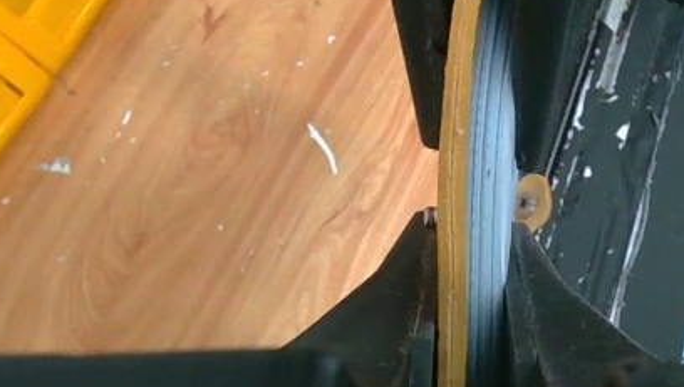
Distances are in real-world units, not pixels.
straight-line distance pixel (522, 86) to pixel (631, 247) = 15.0 in
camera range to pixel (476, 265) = 3.8 in
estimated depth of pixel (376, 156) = 17.2 in
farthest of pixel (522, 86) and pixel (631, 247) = pixel (631, 247)
